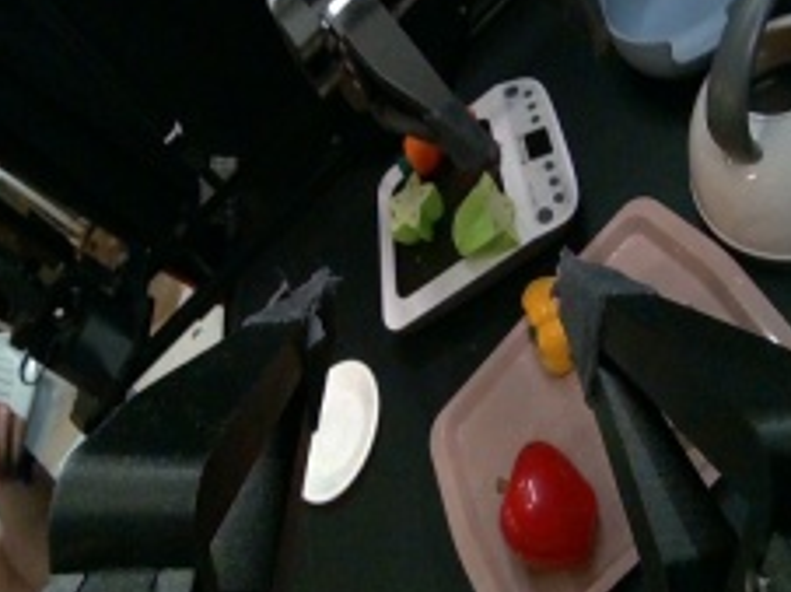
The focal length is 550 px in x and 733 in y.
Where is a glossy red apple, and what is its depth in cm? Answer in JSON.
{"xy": [547, 513], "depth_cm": 31.6}
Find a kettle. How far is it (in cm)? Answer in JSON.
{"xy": [778, 131], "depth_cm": 31.7}
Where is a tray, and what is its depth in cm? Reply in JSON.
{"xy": [509, 404], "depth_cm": 41.9}
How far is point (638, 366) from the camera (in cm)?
10.4
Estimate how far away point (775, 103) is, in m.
0.370
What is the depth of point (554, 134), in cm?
48.6
